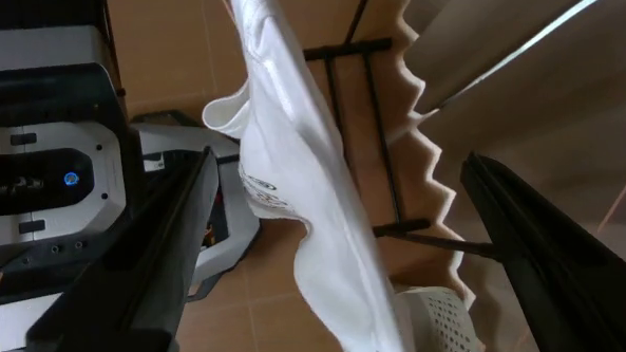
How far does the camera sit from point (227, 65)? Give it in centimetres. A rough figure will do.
133

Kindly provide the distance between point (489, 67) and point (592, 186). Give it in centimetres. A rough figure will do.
42

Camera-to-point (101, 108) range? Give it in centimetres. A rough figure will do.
44

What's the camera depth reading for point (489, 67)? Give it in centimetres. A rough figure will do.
91

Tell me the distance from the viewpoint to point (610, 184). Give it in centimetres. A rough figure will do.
60

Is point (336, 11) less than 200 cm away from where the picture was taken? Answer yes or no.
Yes.

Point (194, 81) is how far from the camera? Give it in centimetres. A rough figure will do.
132

